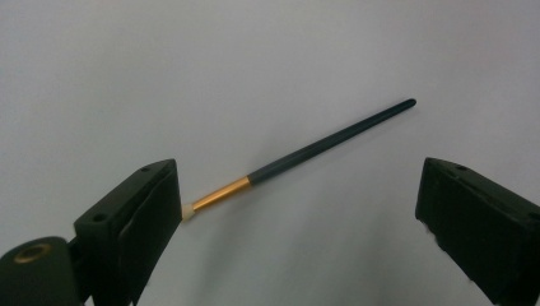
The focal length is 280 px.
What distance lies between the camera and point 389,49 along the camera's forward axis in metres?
0.17

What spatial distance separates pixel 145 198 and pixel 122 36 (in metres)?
0.15

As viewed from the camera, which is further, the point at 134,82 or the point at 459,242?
the point at 134,82

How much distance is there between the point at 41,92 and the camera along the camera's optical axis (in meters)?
0.18

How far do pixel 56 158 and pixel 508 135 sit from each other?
27.8cm

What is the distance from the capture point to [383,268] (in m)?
0.16

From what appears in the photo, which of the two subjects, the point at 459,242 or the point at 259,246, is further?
the point at 259,246

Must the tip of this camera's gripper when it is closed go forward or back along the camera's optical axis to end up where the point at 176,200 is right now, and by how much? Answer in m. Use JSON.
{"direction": "back", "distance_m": 0.022}

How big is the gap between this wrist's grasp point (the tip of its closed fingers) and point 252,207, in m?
0.06

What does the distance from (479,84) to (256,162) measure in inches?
5.75

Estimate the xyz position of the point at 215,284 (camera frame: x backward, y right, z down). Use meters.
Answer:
(-0.160, -0.032, 0.076)

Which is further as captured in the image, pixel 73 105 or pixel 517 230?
pixel 73 105

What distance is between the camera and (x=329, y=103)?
0.561 ft

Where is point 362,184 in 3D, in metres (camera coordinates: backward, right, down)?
(-0.164, 0.055, 0.018)

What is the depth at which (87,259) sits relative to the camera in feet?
0.20

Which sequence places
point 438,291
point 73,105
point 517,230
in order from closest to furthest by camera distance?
point 517,230 < point 438,291 < point 73,105

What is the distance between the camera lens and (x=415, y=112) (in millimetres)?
169

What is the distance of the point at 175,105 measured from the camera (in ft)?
0.57

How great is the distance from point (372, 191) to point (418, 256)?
4.5 cm

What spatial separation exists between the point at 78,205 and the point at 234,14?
156mm

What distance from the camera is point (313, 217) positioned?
163mm

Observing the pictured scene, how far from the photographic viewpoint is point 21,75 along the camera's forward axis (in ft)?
0.59

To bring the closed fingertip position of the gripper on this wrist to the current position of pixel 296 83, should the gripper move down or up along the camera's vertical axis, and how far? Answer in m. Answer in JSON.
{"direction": "up", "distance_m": 0.051}

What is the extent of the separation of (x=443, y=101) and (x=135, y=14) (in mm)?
206

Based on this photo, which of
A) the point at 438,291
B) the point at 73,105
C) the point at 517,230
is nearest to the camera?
the point at 517,230

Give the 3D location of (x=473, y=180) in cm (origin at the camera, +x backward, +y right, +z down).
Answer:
(-7.5, 5.6, 0.7)

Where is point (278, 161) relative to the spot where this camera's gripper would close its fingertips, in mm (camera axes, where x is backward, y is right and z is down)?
(-51, -5, -3)
